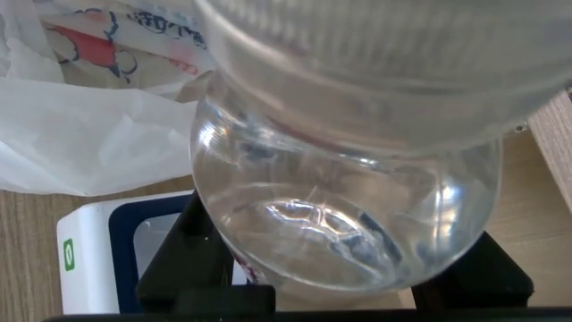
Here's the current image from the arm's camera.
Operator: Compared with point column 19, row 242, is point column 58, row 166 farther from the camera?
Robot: no
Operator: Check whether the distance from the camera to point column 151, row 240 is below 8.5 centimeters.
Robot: no
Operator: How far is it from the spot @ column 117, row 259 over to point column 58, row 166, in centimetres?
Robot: About 6.0 centimeters apart.
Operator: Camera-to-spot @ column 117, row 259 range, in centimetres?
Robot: The spot @ column 117, row 259 sits about 16.5 centimeters away.
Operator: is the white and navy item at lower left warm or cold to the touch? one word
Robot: unknown
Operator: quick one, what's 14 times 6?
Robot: 14 times 6 is 84.
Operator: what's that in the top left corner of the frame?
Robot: a white plastic bag with printing
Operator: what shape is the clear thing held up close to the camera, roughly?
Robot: round, like a short cylinder
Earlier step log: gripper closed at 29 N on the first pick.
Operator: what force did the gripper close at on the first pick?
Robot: It closed at 29 N.
